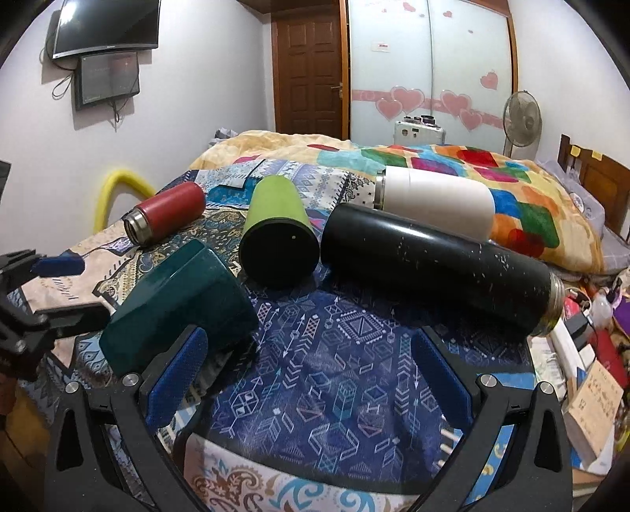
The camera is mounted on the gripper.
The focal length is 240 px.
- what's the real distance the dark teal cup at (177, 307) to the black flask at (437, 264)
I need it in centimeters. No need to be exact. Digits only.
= 16
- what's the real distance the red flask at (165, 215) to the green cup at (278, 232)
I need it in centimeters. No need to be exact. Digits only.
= 20
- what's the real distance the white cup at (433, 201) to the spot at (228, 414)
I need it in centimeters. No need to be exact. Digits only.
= 25
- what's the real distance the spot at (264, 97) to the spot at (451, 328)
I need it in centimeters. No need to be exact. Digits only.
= 298
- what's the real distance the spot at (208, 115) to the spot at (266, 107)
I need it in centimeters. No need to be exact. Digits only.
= 112
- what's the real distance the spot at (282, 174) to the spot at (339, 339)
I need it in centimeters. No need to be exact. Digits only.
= 47
